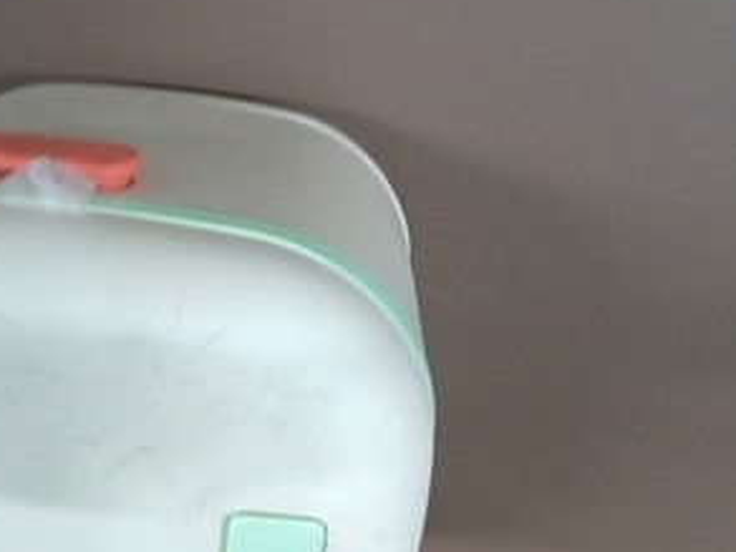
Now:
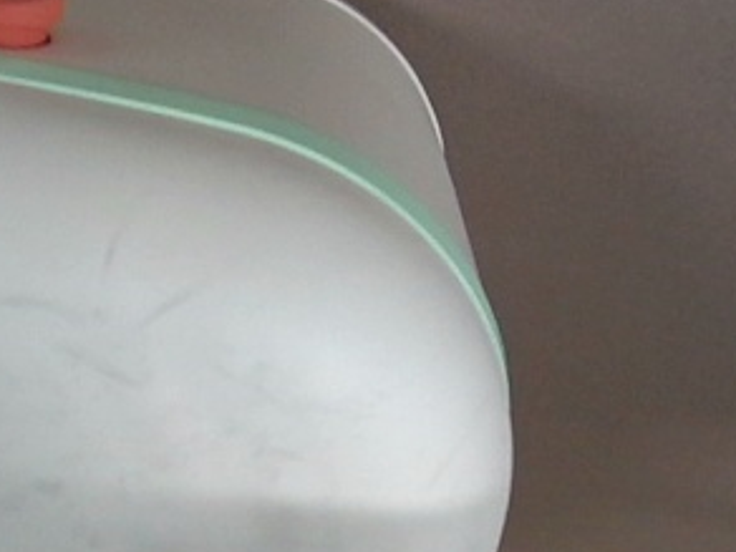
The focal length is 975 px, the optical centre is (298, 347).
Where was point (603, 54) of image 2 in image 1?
[526, 148]
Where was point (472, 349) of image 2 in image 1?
[392, 358]
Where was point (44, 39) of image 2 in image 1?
[129, 181]
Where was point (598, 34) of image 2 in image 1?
[521, 134]
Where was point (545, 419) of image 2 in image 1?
[511, 430]
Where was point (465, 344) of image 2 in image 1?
[387, 355]
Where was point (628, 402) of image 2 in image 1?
[576, 412]
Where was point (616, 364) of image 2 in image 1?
[562, 382]
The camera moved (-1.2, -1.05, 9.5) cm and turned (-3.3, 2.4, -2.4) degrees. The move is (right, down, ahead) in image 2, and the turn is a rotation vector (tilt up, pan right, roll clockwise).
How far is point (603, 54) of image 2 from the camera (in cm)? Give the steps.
Same point in image 1: (526, 148)
Lens distortion: small
With the camera's turn undone = (526, 148) rotated by (3.3, -2.4, 2.4) degrees = (495, 100)
Parallax in x = 495 - 603 = -108 px
Pixels from centre = 495 - 298 = 197 px
Depth = (focal length * move right - pixels from centre * move ahead) / parallax = (975 * (-1.2) - 197 * 9.5) / (-108) = (-1170 - 1871.5) / (-108) = -3041.5 / (-108) = 28.2 cm
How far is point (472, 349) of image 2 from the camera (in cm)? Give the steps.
Same point in image 1: (392, 358)
Lens distortion: small
With the camera's turn undone = (392, 358) rotated by (3.3, -2.4, 2.4) degrees = (352, 305)
Parallax in x = 352 - 472 = -120 px
Pixels from centre = 352 - 298 = 54 px
Depth = (focal length * move right - pixels from centre * move ahead) / parallax = (975 * (-1.2) - 54 * 9.5) / (-120) = (-1170 - 513) / (-120) = -1683 / (-120) = 14.0 cm
